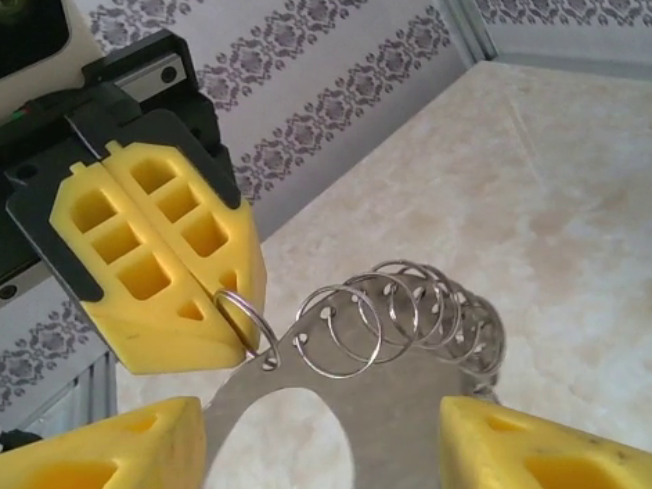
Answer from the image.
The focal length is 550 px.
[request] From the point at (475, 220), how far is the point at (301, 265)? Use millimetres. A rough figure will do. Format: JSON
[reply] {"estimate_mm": 234}
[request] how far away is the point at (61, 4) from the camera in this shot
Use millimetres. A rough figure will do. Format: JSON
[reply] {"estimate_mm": 127}
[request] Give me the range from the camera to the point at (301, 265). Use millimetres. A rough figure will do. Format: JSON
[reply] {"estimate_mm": 699}
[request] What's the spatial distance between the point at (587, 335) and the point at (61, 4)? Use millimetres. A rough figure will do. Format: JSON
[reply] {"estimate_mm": 399}
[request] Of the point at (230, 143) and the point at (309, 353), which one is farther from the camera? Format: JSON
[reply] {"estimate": "point at (230, 143)"}
